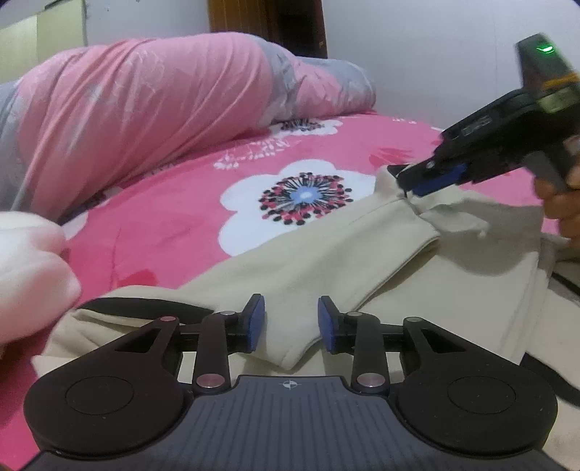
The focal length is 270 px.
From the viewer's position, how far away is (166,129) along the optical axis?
1.448 feet

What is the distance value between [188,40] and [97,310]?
21.40 inches

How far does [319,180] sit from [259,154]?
0.18 meters

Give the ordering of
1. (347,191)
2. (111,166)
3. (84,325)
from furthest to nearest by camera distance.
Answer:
(111,166) → (347,191) → (84,325)

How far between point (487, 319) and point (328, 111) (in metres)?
0.77

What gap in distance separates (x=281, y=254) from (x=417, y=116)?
1553 mm

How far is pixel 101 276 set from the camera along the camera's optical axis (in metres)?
0.24

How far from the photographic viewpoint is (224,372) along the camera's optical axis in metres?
0.06

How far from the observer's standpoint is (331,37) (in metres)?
1.57

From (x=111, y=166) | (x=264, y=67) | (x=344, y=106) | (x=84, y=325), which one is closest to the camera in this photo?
(x=84, y=325)

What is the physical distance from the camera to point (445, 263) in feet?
0.61

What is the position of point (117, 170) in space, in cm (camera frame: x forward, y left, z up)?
(41.9, 32.5, 12.4)

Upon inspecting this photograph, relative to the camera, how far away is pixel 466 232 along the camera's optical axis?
196mm

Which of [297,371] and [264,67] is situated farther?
[264,67]

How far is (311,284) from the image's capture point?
16.4cm

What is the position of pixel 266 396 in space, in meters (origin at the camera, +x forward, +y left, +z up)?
(0.055, 0.006, -0.037)

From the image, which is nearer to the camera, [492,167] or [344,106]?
[492,167]

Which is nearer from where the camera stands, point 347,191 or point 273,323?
point 273,323

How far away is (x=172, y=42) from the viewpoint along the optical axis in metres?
0.40

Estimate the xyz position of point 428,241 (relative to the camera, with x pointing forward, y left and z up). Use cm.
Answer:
(19.2, -10.7, -0.4)

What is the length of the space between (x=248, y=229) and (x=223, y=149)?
0.32 meters

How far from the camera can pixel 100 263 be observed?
266 mm

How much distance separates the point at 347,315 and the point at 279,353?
1.95 inches
